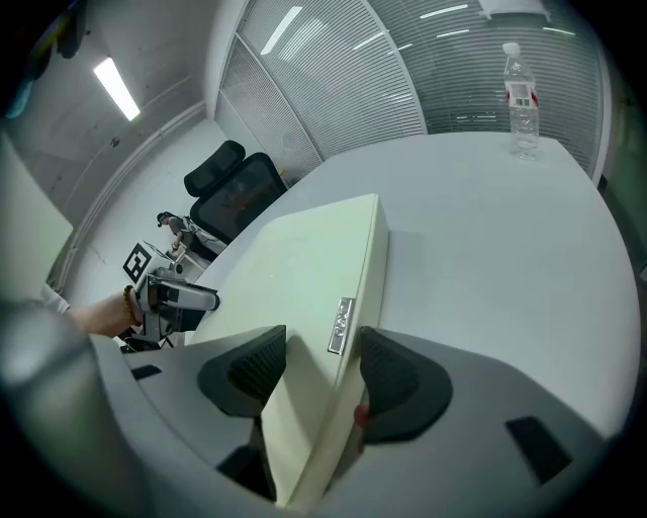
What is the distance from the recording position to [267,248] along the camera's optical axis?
176 millimetres

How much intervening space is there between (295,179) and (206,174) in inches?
68.87

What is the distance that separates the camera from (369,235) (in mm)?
125

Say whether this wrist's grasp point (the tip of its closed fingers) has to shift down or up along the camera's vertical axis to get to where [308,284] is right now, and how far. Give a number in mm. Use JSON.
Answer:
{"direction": "up", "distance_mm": 31}

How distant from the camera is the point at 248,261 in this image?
0.180 meters

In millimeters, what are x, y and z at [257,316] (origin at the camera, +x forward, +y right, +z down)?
(123, -58, 52)

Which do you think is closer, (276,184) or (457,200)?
(457,200)

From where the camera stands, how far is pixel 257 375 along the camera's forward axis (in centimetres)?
6.0

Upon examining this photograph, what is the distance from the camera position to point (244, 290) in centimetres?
14.7

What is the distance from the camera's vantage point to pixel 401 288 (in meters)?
0.148

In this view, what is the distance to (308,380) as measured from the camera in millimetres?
82

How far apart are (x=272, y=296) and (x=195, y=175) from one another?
836mm

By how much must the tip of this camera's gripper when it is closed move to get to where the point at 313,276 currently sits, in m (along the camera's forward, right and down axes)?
(0.016, -0.001, -0.037)

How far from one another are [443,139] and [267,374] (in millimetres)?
646

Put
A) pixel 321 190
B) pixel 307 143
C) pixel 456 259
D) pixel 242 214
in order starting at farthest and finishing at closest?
pixel 307 143 → pixel 242 214 → pixel 321 190 → pixel 456 259

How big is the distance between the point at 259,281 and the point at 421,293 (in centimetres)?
16.1

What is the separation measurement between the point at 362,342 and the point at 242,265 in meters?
0.165

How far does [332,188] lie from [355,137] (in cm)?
102.8

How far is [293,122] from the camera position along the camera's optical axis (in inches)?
50.44

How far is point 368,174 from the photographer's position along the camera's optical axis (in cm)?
38.4

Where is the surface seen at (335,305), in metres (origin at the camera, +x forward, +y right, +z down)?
(0.103, 0.008, 0.033)

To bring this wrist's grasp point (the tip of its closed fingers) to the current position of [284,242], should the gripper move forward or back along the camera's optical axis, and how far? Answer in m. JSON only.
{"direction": "forward", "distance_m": 0.059}

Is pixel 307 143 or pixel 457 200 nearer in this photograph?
pixel 457 200

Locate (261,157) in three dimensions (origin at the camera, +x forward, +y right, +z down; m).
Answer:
(0.685, -0.325, -0.521)

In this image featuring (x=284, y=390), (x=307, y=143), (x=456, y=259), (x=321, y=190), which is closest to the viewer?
(x=284, y=390)

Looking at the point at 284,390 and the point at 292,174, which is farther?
the point at 292,174

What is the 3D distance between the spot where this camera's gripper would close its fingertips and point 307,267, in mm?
50
